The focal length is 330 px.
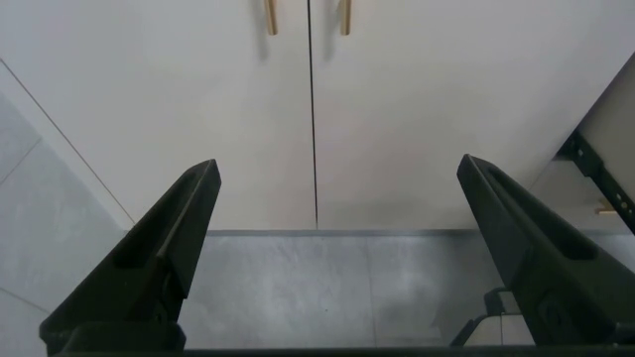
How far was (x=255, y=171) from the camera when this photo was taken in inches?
21.07

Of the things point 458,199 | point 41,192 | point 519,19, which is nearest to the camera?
point 519,19

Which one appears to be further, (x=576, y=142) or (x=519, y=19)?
(x=576, y=142)

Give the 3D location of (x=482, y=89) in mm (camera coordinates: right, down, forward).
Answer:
(211, -119, 421)

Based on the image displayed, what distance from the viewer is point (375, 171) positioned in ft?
1.779

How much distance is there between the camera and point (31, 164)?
0.445 metres

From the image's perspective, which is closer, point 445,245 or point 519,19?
point 519,19

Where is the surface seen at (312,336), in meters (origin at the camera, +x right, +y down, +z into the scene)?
(-0.014, 0.310, 0.649)

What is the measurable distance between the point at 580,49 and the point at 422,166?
0.241 m

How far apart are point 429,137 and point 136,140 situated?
16.83 inches

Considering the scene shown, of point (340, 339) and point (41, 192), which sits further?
point (340, 339)

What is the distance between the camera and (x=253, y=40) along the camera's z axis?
0.374 meters

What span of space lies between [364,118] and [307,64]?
0.376 feet

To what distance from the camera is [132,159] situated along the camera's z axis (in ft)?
1.632

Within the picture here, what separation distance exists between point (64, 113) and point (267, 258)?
461mm

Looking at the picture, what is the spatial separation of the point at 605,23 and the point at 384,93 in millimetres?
242

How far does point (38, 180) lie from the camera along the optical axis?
0.456 metres

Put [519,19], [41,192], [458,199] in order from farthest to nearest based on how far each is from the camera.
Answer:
[458,199] → [41,192] → [519,19]

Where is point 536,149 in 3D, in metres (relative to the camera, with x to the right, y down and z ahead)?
(0.328, -0.049, 0.491)

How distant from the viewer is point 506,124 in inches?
18.06

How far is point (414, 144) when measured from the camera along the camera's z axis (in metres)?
0.495

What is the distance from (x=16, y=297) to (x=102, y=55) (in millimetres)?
345

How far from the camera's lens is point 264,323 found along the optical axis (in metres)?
0.663
